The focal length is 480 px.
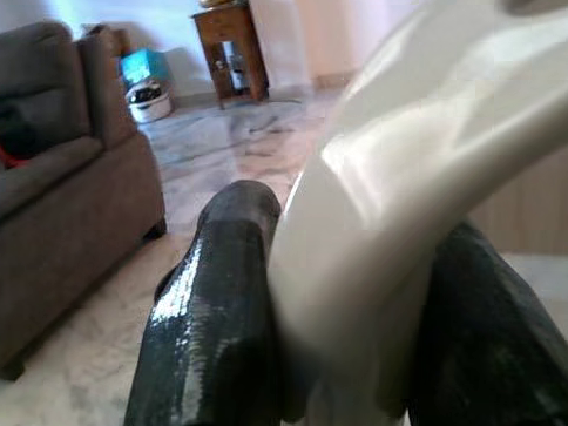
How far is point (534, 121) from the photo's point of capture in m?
0.071

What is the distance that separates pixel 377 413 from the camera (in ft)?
0.241

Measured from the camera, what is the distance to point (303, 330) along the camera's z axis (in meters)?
0.068

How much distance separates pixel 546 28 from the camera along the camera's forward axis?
72mm

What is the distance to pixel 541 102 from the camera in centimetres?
6.9

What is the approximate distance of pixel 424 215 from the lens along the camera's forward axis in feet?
0.262

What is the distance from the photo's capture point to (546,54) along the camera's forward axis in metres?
0.070

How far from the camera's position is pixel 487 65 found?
0.263ft

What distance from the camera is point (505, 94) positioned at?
75mm
